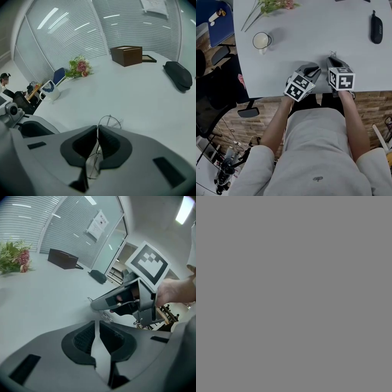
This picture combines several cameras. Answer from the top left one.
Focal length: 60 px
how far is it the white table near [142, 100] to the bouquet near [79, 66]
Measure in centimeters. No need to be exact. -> 33 cm
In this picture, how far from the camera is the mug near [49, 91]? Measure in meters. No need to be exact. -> 0.22 m
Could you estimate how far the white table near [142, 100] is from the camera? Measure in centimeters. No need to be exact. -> 13 cm
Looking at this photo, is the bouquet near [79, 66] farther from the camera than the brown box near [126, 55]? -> yep
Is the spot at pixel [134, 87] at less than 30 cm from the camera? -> yep
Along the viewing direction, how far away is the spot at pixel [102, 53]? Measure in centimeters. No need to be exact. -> 62 cm
